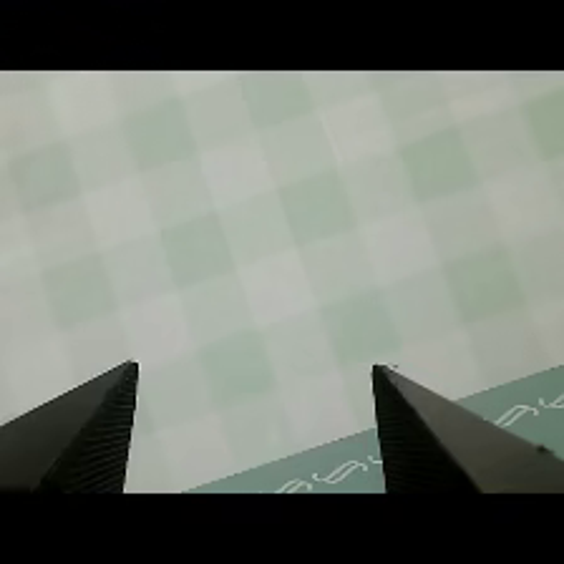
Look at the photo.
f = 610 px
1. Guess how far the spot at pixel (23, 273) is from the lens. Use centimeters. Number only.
38.1
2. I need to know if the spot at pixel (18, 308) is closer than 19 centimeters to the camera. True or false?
false
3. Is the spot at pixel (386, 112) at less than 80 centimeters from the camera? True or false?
true
